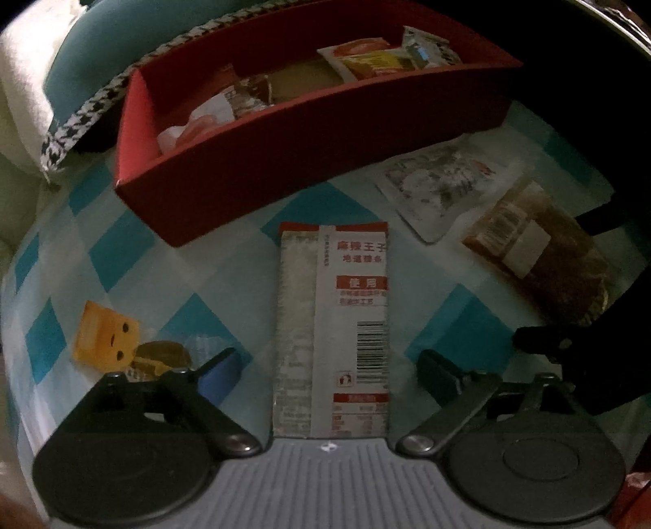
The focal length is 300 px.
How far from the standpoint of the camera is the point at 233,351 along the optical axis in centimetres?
13.1

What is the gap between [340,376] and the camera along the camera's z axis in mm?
142

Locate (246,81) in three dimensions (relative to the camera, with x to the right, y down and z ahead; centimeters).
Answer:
(-7.3, -18.1, 22.2)

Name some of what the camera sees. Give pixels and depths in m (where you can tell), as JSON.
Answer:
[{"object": "red box", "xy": [326, 163], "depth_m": 0.177}, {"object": "long red-and-white packet", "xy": [332, 318], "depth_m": 0.149}, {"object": "blue-and-white checked cloth", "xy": [183, 285], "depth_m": 0.173}, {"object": "houndstooth strip", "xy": [81, 118]}, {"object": "small yellow face-printed snack", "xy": [108, 336], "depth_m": 0.149}]

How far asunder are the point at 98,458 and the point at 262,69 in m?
0.324

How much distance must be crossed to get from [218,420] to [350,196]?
0.155 metres

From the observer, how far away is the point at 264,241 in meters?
0.180

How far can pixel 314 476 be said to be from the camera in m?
0.051

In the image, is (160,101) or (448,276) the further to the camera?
(160,101)

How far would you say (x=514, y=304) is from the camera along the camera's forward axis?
0.157 m

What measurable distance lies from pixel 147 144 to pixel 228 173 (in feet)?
0.294

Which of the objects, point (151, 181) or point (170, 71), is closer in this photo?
point (151, 181)

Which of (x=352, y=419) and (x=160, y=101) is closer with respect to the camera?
(x=352, y=419)

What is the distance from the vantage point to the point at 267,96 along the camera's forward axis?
0.724ft

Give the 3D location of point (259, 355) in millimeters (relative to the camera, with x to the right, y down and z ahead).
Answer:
(-36, 39, 155)

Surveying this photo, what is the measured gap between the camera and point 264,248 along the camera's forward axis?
178 millimetres

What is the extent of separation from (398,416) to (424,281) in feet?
0.247

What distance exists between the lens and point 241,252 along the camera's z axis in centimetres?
17.8
